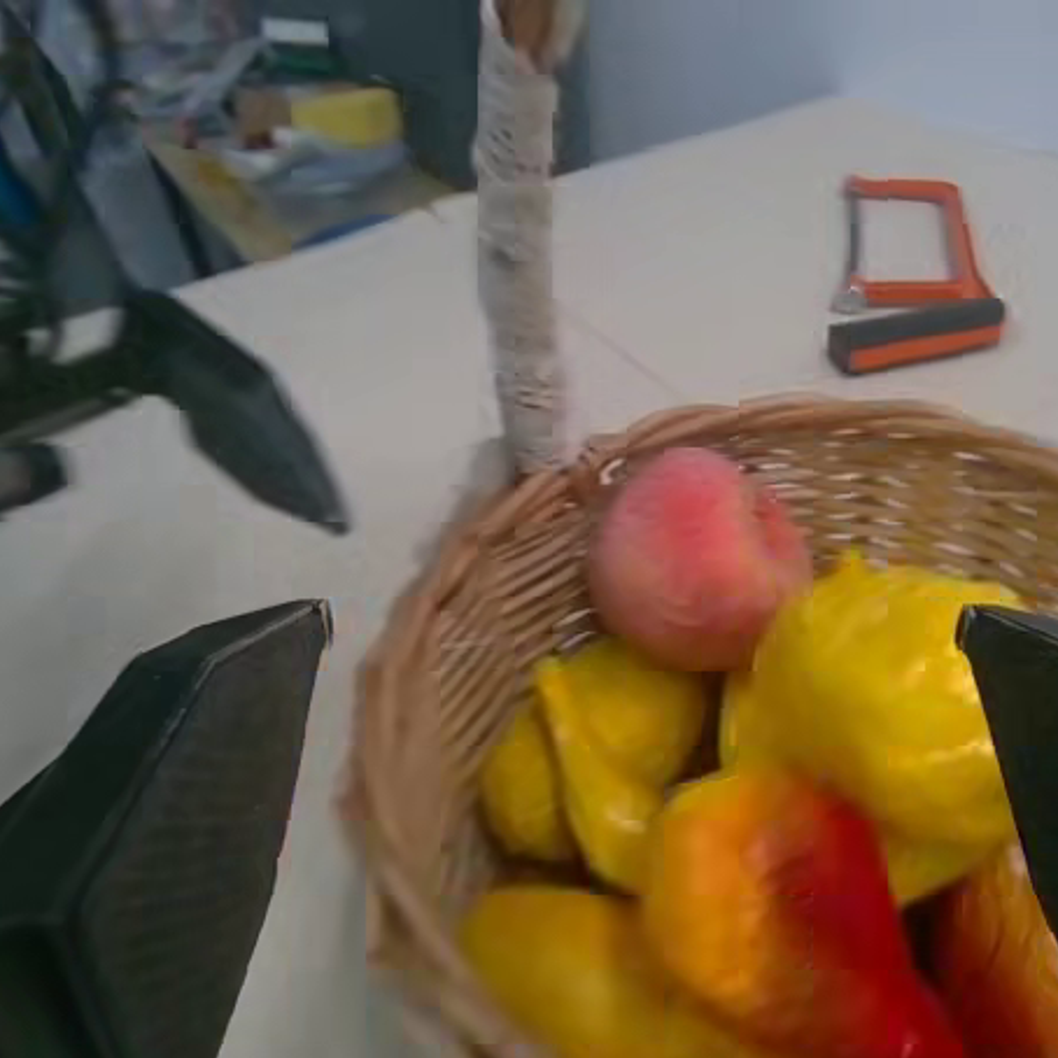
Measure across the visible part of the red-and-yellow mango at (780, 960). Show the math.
Real size ≈ 4.2 cm
Edge pixels: (692, 995), (900, 913)
Size in pixels = √((900 − 692)² + (995 − 913)²) = 224 px
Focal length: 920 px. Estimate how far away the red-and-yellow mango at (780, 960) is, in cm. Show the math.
Depth = focal length × real size ÷ size in pixels = 920 × 4.2 ÷ 224 = 17.2 cm
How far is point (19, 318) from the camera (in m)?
0.179
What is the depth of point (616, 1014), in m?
0.171
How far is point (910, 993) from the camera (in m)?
0.160
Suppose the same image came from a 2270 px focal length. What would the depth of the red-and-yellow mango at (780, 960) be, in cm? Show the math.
Depth = focal length × real size ÷ size in pixels = 2270 × 4.2 ÷ 224 = 42.6 cm
